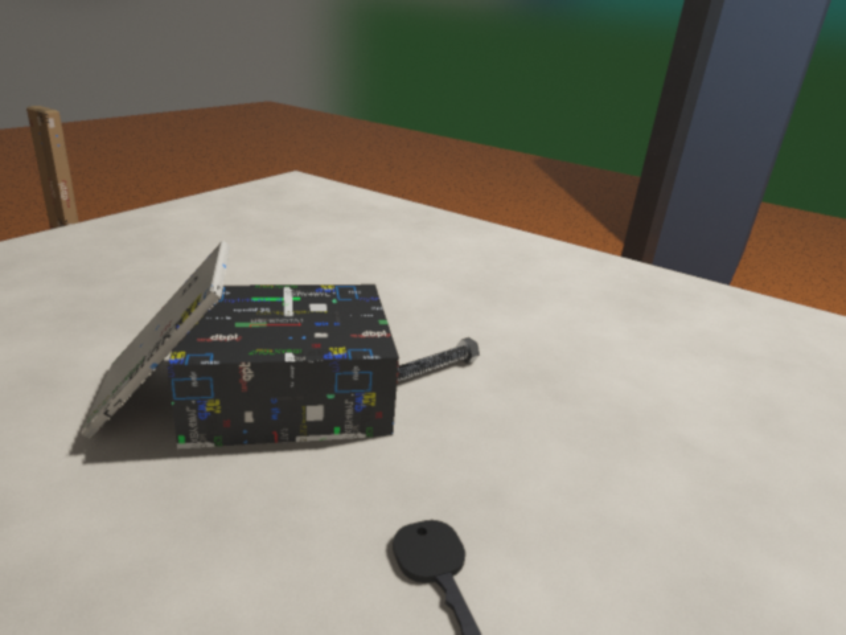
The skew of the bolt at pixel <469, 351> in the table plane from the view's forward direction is 50 deg.
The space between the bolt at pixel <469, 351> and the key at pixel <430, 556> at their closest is 93mm.
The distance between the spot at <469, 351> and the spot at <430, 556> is 140mm.
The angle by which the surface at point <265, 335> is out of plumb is 90 deg.
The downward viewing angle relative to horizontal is 27 deg.
